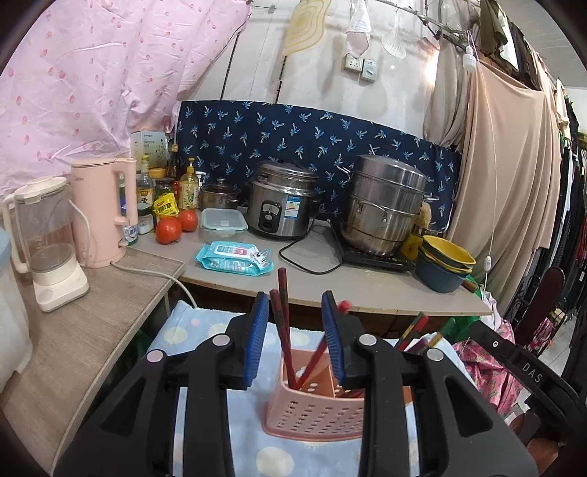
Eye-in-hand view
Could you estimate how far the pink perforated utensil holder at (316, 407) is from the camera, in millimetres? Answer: about 186 mm
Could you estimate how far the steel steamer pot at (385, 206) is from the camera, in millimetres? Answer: about 663 mm
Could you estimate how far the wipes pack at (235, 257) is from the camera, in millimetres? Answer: about 559 mm
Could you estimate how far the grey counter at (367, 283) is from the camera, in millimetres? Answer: about 650 mm
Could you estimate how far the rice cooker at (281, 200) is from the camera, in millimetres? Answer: about 740 mm
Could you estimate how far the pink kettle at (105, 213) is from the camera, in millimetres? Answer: about 367 mm
